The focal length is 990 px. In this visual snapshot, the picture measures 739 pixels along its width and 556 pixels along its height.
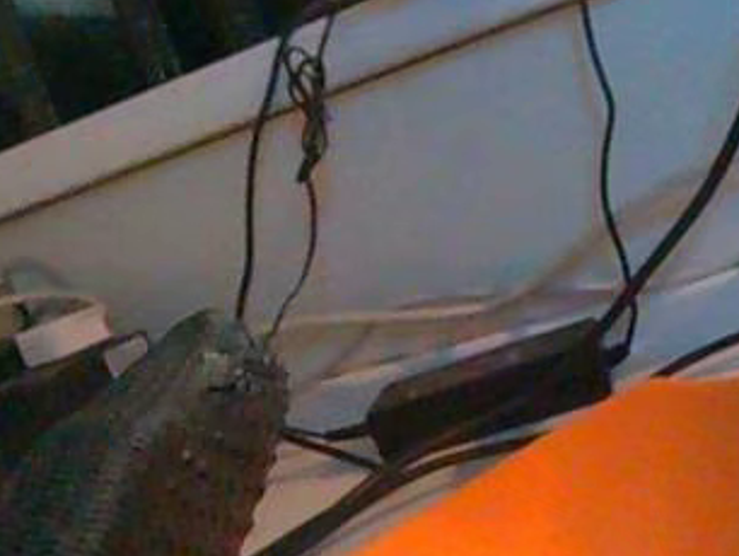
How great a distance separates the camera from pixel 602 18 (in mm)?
477

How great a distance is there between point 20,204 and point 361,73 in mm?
250

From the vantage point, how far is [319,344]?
1.941ft

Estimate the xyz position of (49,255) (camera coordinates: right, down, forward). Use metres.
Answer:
(-0.205, -0.014, 0.662)

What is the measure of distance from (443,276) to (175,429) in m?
0.473

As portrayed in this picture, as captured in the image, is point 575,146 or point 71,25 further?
point 71,25

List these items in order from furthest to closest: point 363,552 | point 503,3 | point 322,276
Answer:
point 322,276 > point 503,3 > point 363,552

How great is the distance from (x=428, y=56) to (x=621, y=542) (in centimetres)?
32.2

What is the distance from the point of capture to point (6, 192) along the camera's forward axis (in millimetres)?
644

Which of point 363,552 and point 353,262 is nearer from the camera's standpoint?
point 363,552

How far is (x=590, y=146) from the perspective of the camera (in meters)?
0.494

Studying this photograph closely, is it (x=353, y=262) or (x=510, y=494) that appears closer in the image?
(x=510, y=494)

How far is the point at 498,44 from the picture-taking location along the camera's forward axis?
1.647 feet

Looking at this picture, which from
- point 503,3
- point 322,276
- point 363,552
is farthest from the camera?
point 322,276

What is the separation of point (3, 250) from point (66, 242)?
5.2cm

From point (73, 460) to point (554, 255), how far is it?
1.513ft

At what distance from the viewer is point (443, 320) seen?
0.556 m

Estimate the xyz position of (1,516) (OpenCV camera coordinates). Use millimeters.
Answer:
(-25, 17, 71)

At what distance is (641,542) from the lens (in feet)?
0.857

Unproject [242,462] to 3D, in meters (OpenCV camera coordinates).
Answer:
(-0.012, 0.017, 0.092)

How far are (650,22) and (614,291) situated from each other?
14.0 cm

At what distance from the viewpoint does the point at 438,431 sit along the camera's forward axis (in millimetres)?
509

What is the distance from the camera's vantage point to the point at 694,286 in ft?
1.646
